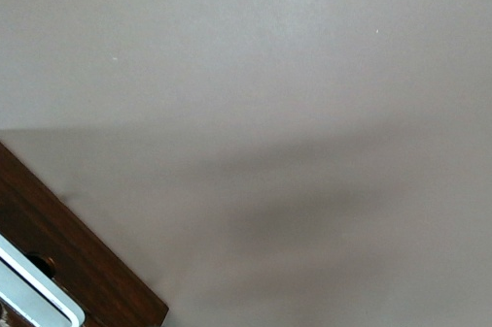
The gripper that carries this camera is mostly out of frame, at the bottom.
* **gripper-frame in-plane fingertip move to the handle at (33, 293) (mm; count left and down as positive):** (274, 91)
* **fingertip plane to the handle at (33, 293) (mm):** 226
